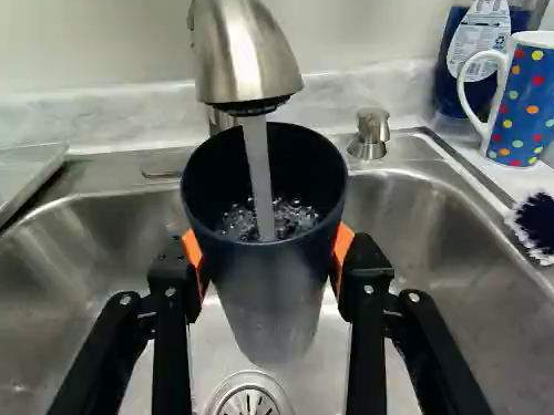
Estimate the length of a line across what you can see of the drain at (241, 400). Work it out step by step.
Real size ≈ 10.3 cm
Endpoints: (208, 400), (288, 400)
Size in the image = 288 - 208 = 80 px
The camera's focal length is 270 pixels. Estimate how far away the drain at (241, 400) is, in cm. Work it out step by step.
Depth = focal length × real size / size in the image = 270 × 10.3 / 80 = 34.8 cm
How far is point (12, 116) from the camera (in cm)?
41.2
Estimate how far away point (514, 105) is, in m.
0.296
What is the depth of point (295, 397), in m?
0.333
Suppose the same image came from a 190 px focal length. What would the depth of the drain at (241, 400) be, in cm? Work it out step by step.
Depth = focal length × real size / size in the image = 190 × 10.3 / 80 = 24.5 cm
